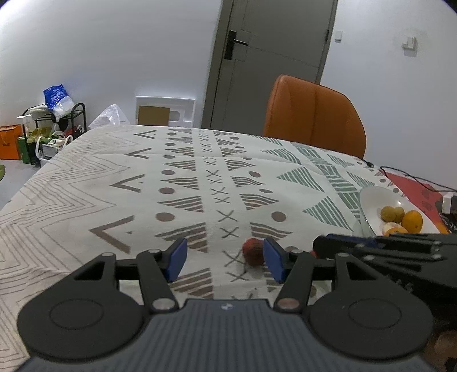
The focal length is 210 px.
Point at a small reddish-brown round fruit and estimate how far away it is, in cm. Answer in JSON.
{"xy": [253, 252], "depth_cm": 18.0}
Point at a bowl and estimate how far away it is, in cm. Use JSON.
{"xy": [374, 200], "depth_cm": 28.0}
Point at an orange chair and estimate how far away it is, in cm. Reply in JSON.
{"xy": [314, 114], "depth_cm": 72.8}
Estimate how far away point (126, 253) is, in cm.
16.9
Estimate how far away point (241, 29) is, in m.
1.225
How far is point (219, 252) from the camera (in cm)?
19.4
